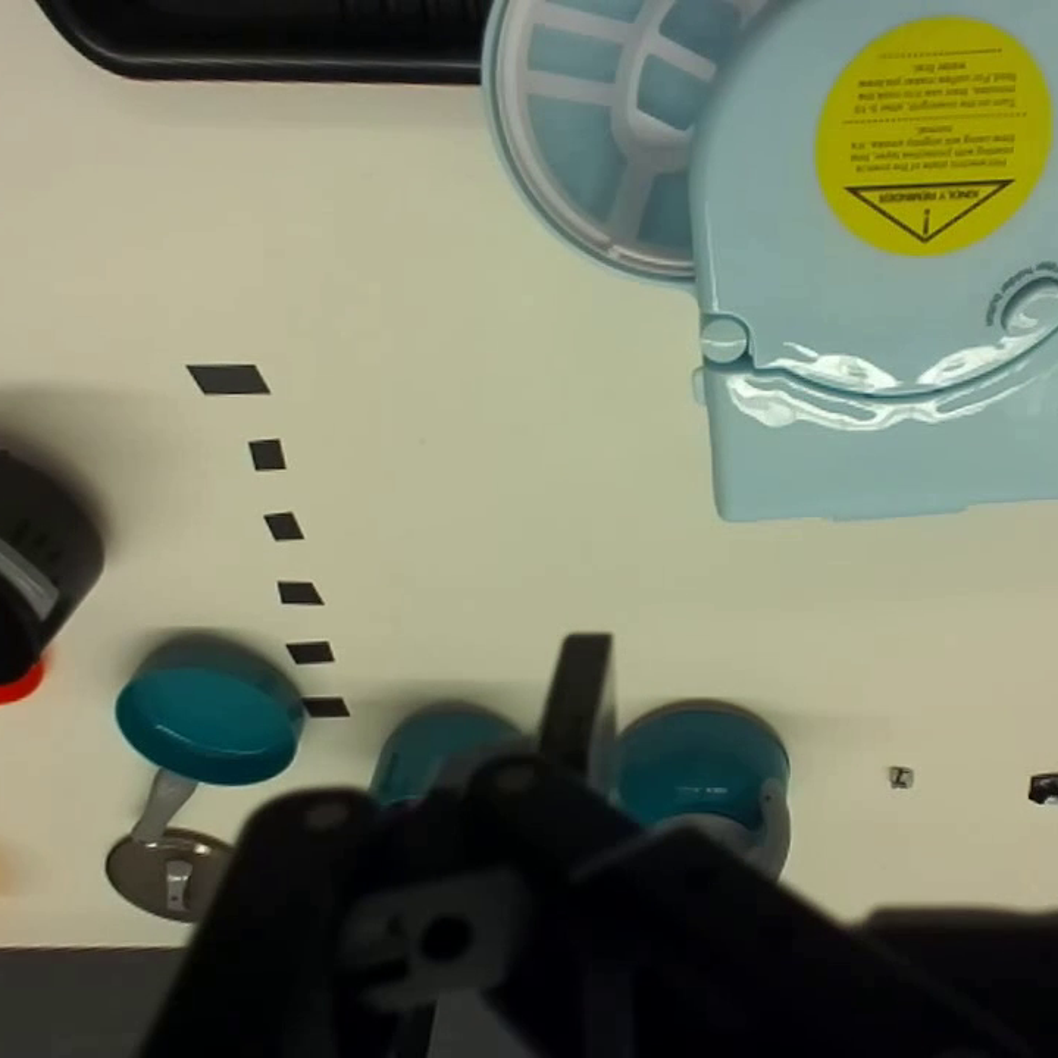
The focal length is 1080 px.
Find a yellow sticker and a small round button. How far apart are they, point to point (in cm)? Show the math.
Yellow sticker: at (935, 137), depth ≈ 30.2 cm
Small round button: at (1036, 304), depth ≈ 32.8 cm
Difference in the image plane ≈ 5.5 cm
Depth difference = 32.8 - 30.2 = 2.6 cm
Total distance = sqrt(difference in the image plane^2 + depth difference^2) = sqrt(5.5^2 + 2.6^2) = 6.1 cm
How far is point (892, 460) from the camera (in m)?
0.365
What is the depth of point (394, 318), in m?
0.566
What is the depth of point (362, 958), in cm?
10.2
